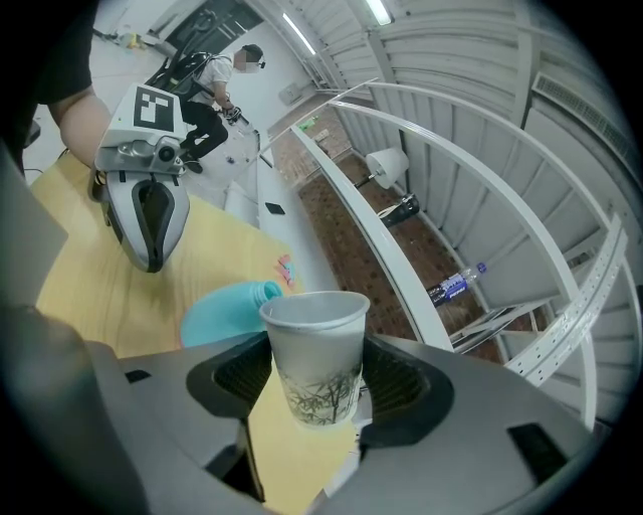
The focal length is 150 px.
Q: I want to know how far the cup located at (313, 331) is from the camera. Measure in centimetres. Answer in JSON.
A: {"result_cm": 6.5}
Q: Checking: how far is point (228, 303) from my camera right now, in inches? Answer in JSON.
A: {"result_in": 4.6}
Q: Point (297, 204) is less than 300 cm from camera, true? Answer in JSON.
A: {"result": true}
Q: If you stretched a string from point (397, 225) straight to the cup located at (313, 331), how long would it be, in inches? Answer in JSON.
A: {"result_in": 46.0}
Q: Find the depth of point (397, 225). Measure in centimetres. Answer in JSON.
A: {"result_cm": 103.8}
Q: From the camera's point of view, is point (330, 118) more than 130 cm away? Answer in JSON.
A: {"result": true}
